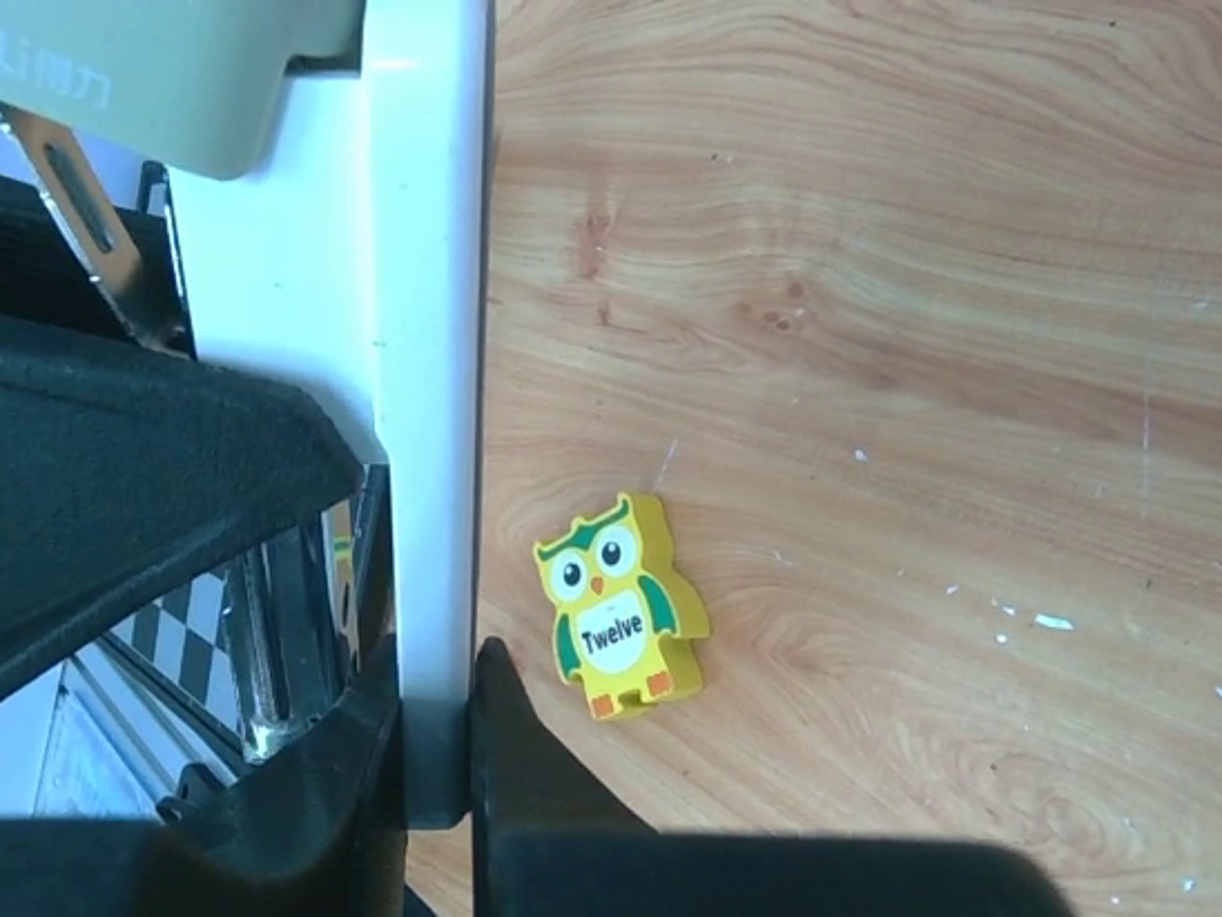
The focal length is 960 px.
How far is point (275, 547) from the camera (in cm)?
11.2
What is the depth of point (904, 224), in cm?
28.0
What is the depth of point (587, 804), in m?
0.08
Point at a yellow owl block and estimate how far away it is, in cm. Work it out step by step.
Pixel: (629, 607)
Edges: (589, 519), (653, 702)
Span in pixels = sqrt((653 - 589)**2 + (702 - 519)**2) = 194 px
Actual span ~ 6.6 cm
Distance from the camera = focal length * actual span / span in pixels = 960 * 6.6 / 194 = 32.7 cm
